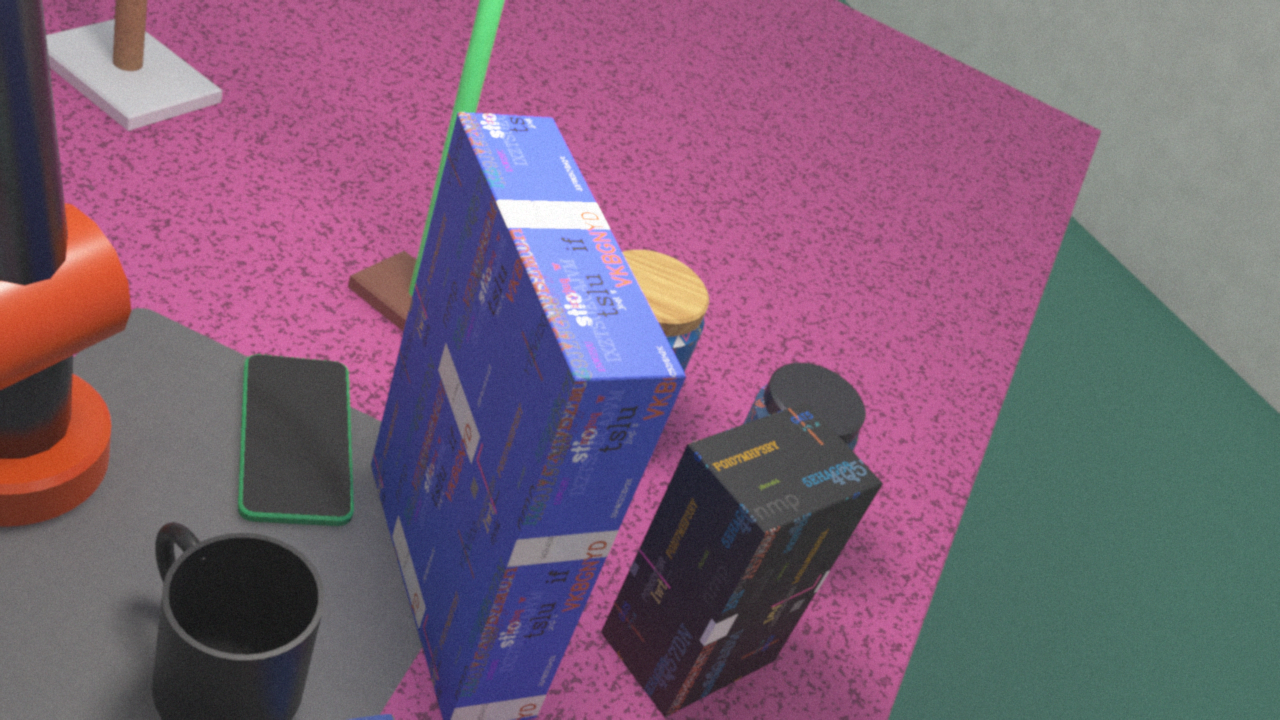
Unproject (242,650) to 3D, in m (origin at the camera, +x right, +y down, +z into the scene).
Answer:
(-0.217, 0.159, 0.728)

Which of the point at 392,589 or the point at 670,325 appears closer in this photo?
the point at 392,589

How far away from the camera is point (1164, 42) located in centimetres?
282.1

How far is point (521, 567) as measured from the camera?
2.116ft

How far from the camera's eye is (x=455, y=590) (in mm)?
711

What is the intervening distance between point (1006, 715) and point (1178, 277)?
1.350m

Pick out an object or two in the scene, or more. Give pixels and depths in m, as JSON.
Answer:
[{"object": "phone", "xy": [295, 442], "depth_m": 0.843}]

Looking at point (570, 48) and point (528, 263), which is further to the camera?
point (570, 48)

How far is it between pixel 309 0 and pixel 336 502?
0.633 metres

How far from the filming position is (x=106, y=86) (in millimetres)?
1046

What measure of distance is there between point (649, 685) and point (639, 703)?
0.012 m

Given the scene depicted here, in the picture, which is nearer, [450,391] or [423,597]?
[450,391]

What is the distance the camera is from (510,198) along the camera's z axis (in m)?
0.644

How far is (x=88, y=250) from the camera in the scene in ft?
2.282

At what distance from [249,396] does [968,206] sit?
787 millimetres

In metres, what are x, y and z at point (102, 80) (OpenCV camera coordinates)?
(-0.424, -0.220, 1.050)

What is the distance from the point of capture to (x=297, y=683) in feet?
2.246

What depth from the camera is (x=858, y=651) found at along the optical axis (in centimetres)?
86.6
